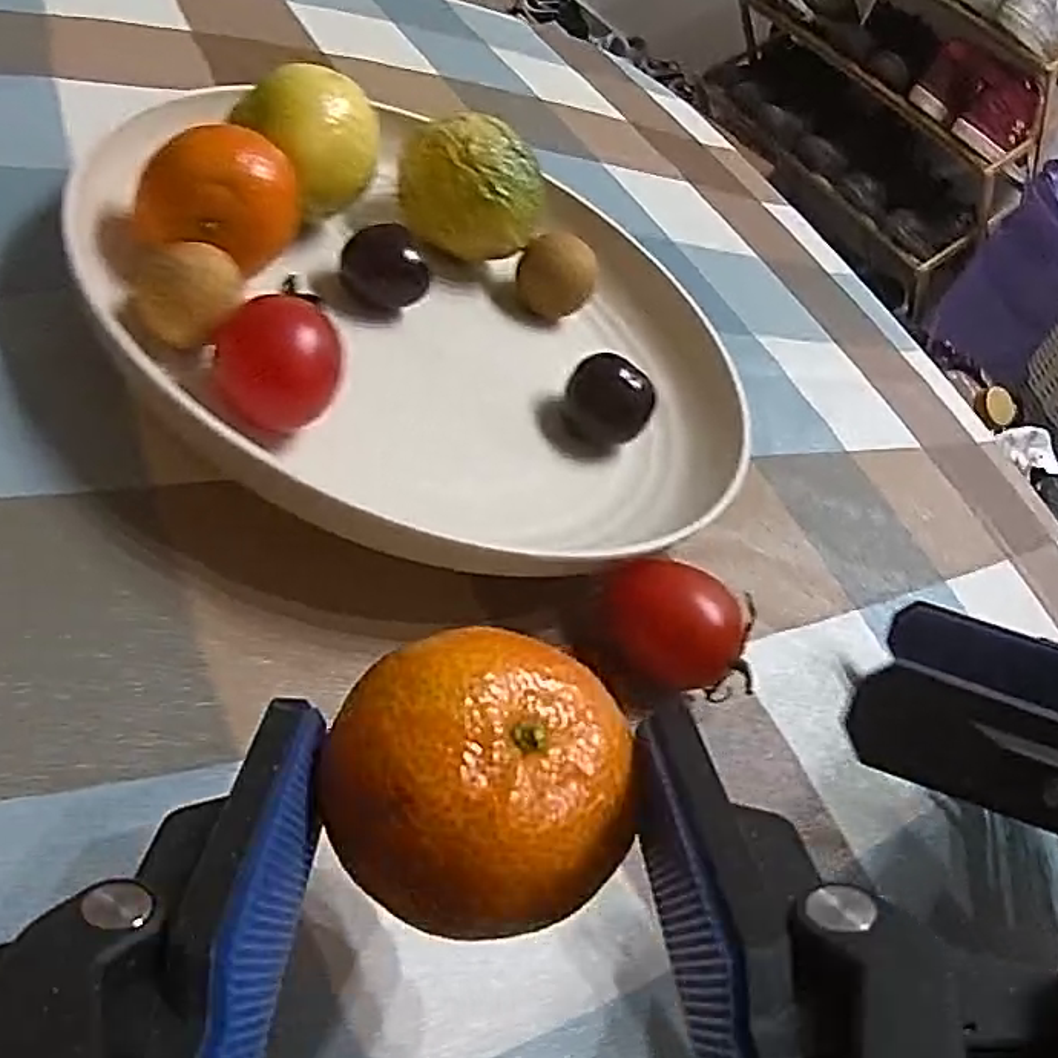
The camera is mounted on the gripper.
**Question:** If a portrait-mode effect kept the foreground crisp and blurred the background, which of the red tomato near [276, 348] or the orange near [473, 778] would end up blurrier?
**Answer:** the red tomato

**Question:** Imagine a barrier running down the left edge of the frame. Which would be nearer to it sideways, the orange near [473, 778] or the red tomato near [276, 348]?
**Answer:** the red tomato

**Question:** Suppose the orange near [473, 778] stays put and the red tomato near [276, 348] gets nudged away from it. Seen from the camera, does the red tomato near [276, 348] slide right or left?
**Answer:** left

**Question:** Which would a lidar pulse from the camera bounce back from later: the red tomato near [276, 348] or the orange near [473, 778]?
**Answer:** the red tomato

